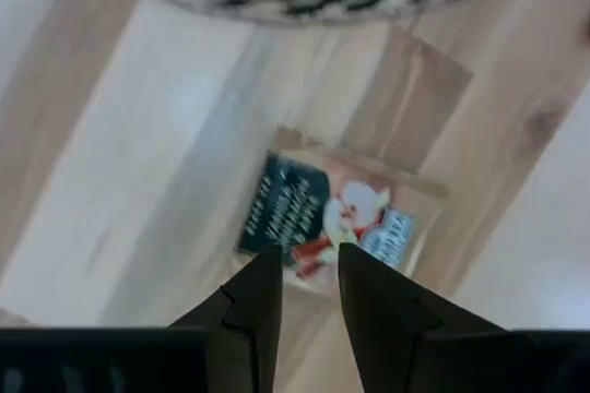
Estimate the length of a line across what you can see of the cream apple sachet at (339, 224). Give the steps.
Actual size ≈ 7.5 cm
Edge pixels: (255, 195), (419, 252)
Size in the image = √((419 - 255)² + (252 - 195)²) = 174 px
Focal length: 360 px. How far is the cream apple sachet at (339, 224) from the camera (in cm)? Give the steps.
Distance from the camera = focal length × actual size / size in the image = 360 × 7.5 / 174 = 15.5 cm
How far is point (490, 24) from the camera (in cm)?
14.4
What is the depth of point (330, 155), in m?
0.15
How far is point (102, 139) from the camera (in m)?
0.14
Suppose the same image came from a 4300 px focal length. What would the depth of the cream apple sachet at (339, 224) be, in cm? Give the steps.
Distance from the camera = focal length × actual size / size in the image = 4300 × 7.5 / 174 = 185.3 cm
